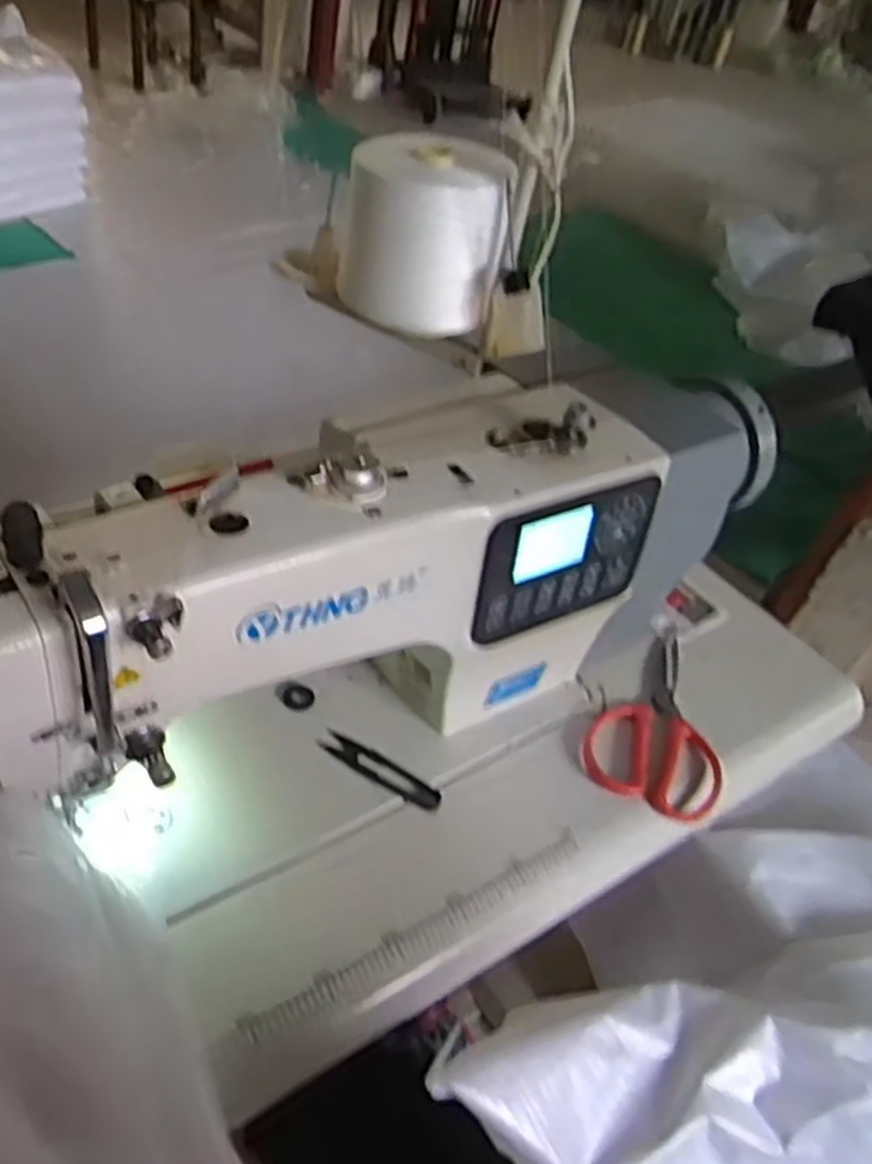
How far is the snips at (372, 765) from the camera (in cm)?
64.7
